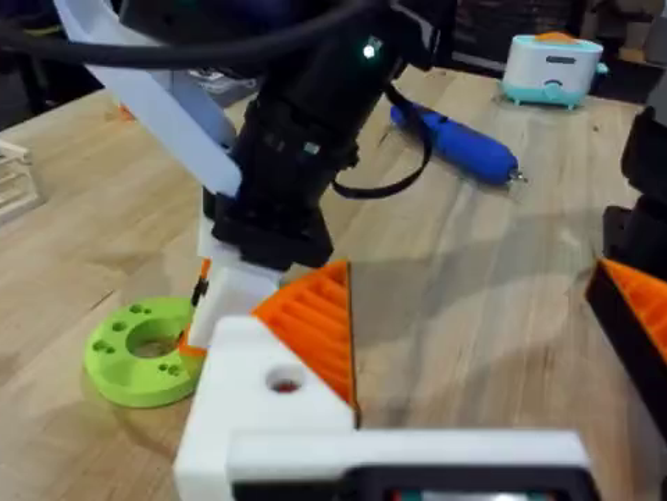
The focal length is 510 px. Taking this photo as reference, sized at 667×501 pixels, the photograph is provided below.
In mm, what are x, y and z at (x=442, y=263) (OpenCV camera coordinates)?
(100, 12, 460)

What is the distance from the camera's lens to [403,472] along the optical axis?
10.9 centimetres

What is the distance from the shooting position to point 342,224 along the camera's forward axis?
0.504 meters

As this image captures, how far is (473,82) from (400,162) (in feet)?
1.127

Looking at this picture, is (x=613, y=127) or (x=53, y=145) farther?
(x=613, y=127)

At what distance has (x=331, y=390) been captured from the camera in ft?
0.491

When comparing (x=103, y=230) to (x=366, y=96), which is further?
(x=103, y=230)

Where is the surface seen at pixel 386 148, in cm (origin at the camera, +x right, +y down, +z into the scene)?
(6.9, -13.0, 64.5)

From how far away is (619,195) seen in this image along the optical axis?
1.893ft

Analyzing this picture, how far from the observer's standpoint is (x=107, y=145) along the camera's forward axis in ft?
2.010

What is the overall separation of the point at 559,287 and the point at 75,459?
388mm

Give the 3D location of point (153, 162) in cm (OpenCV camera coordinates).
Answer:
(-20.5, -10.1, 58.7)

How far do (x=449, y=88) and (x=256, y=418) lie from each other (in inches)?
31.41

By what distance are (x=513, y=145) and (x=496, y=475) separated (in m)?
0.630

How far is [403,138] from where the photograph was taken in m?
0.674

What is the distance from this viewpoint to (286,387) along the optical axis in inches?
6.21

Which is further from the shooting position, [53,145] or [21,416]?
[53,145]

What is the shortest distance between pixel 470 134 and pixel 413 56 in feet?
1.208

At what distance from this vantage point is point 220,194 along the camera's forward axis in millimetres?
261

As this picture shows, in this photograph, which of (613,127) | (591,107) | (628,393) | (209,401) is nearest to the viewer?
(209,401)

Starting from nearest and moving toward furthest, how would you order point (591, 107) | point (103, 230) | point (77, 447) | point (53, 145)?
point (77, 447), point (103, 230), point (53, 145), point (591, 107)

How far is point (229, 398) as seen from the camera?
0.145 m

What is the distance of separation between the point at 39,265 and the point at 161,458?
0.227 metres
